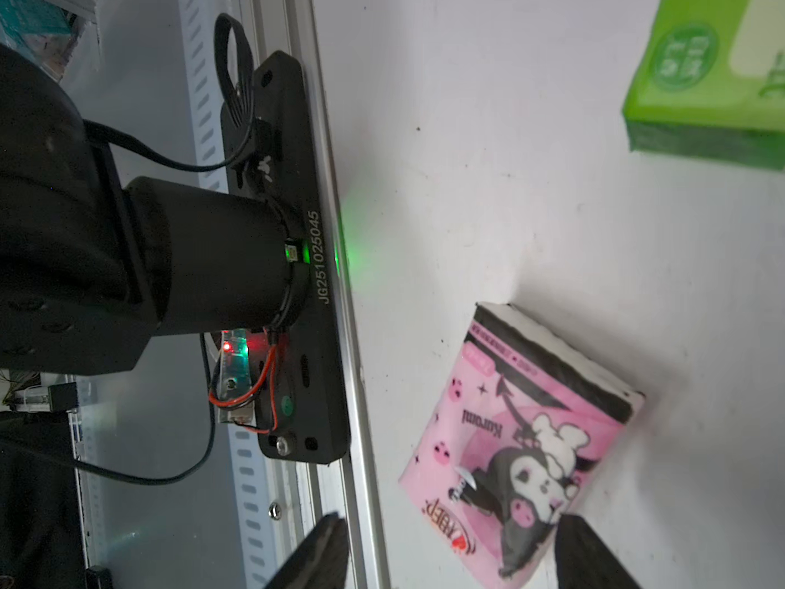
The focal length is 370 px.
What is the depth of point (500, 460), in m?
0.11
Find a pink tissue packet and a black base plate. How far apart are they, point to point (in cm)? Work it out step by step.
Pink tissue packet: at (519, 447), depth ≈ 10.7 cm
Black base plate: at (311, 252), depth ≈ 18.2 cm
Offset in the image plane ≈ 10.8 cm
Depth offset = 18.2 - 10.7 = 7.5 cm
Total distance = √(offset in the image plane² + depth offset²) = √(10.8² + 7.5²) = 13.1 cm
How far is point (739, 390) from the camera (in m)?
0.10
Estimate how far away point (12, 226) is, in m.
0.10
